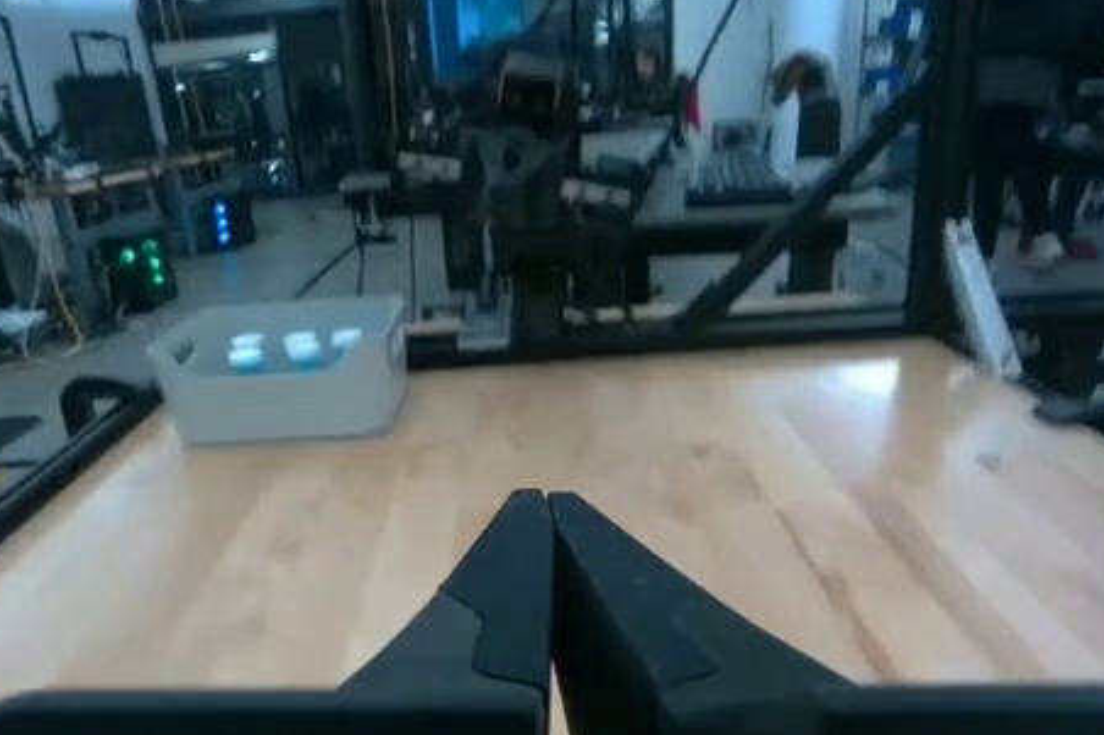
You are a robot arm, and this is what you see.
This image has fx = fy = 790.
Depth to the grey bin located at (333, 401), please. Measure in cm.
That's 61.2 cm.

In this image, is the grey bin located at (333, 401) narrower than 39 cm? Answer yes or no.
Yes

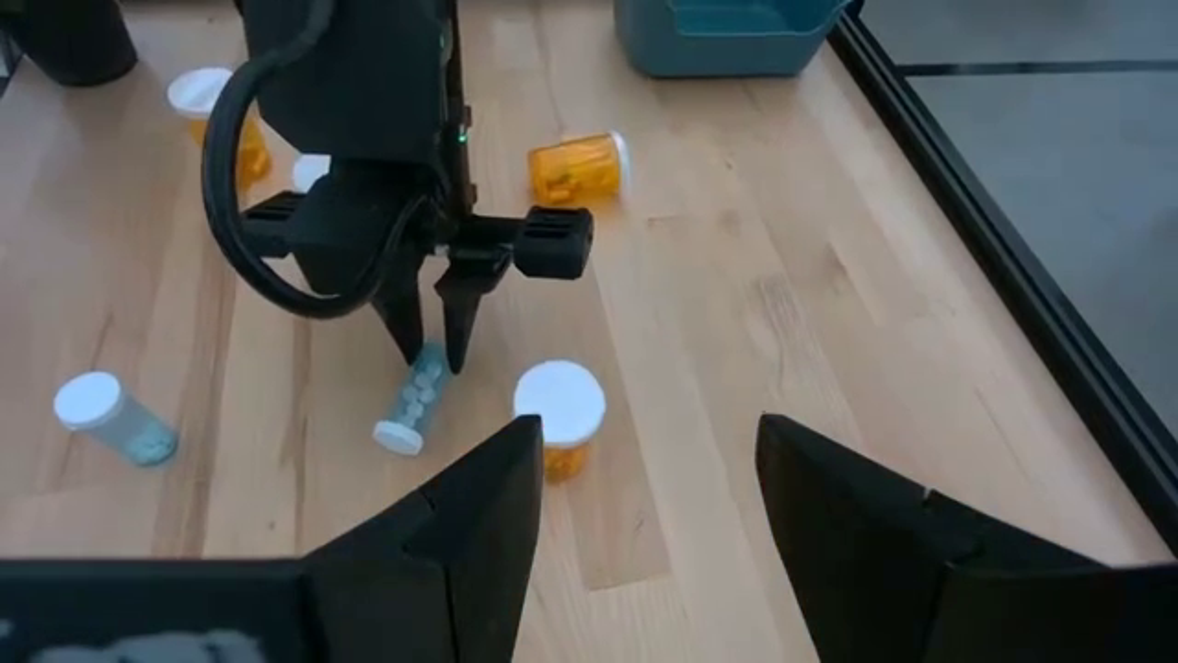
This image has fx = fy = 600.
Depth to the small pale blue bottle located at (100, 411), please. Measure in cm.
That's 26.8 cm.

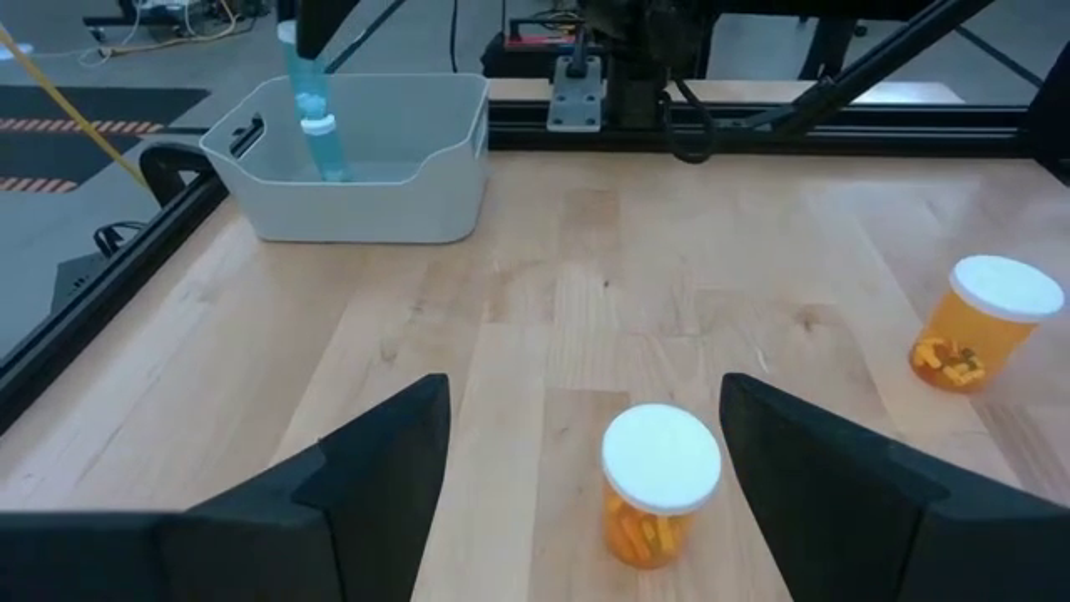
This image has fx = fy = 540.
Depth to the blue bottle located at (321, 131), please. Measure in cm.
That's 40.7 cm.

